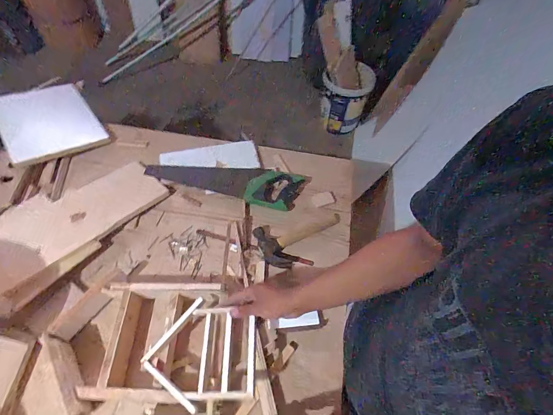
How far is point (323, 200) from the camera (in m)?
0.859
